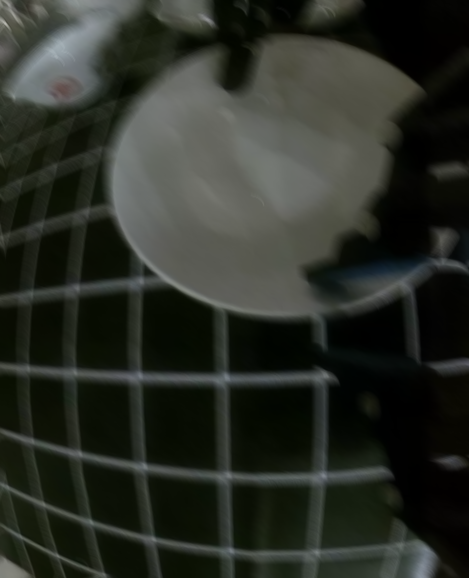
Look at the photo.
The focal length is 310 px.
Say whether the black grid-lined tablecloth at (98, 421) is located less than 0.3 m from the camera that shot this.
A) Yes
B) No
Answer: A
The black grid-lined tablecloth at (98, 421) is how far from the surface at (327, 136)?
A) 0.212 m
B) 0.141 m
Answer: A
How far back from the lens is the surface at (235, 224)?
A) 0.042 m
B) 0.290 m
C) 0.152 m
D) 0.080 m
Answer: C
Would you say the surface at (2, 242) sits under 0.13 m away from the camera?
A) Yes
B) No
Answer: B
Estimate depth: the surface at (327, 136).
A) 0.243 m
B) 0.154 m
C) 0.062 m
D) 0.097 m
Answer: B
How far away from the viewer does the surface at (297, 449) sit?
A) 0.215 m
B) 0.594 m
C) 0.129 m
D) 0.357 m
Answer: C
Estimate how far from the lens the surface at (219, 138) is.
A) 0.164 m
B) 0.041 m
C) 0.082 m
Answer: A
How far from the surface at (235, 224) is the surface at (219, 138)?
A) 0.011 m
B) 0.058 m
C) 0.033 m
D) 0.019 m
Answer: B
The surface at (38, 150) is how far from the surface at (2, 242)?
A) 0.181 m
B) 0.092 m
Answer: B
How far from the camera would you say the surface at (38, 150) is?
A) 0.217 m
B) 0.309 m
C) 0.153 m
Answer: A
